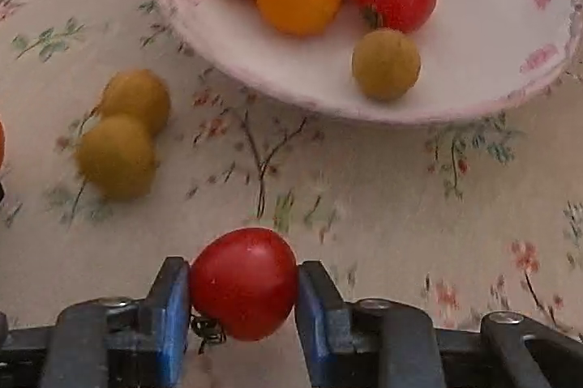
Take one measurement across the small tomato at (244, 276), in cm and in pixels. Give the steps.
True size ≈ 2.7 cm
Edge pixels: (244, 228), (244, 341)
Apparent size = 341 − 228 = 113 px
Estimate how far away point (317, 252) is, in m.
0.194
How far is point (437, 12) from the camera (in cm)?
25.2
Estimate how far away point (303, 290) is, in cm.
12.4
